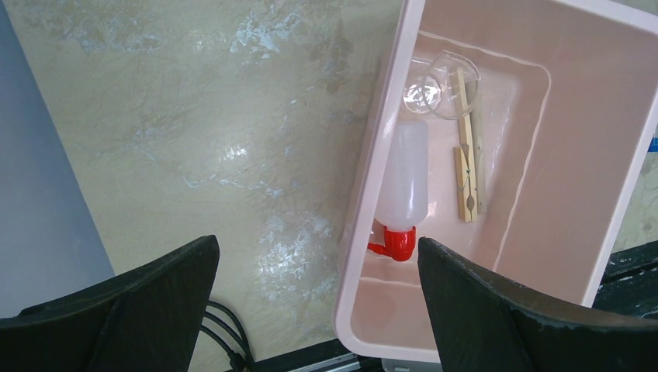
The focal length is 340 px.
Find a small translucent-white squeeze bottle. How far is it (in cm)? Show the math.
Location: (400, 212)
Edge pixels: (391, 256), (422, 121)
Apparent span = sqrt((422 - 391)^2 + (256 - 121)^2) = 139 px
Physical span: about 14.8 cm
Distance = focal length * physical span / apparent span = 340 * 14.8 / 139 = 36.2 cm
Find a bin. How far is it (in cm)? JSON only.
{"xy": [562, 53], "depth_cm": 29.9}
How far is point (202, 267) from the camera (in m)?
0.128
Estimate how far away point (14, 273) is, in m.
0.346
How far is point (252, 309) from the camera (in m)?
0.392
